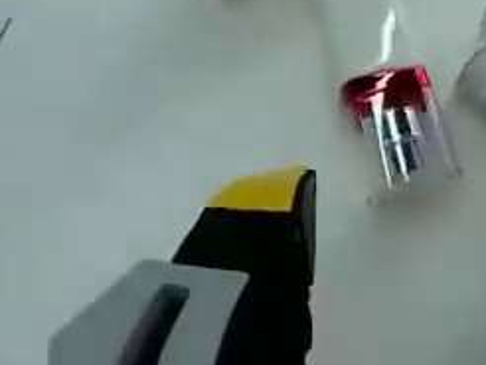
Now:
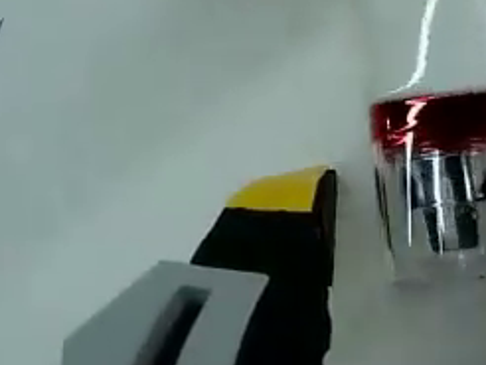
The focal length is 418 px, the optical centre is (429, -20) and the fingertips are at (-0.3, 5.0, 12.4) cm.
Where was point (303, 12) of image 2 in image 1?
[272, 33]
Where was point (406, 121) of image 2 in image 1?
[375, 87]
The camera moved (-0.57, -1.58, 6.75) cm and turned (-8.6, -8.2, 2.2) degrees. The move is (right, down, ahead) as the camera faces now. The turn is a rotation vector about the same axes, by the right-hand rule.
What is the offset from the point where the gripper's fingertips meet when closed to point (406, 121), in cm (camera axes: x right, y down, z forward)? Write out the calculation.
In image 1: (375, 87)
Lens distortion: small
Corrected for the turn = (375, 87) rotated by (8.6, 8.2, -2.2) degrees = (439, 22)
Disparity in y = 22 − 121 = -99 px
Pixels from centre = 22 − (-20) = 42 px
Depth = (focal length × move down − pixels from centre × move ahead) / disparity = (418 × (-1.58) − 42 × 6.75) / (-99) = (-660.44 − 283.5) / (-99) = -943.94 / (-99) = 9.5 cm
Right of the camera ≈ -0.5 cm
Down from the camera ≈ 3.4 cm
From the fingertips = (right, down, depth) − fingertips = (-0.5, 3.4, 9.5) − (-0.3, 5.0, 12.4) = (-0.2, -1.6, -2.9) cm
Between the fingers? maybe
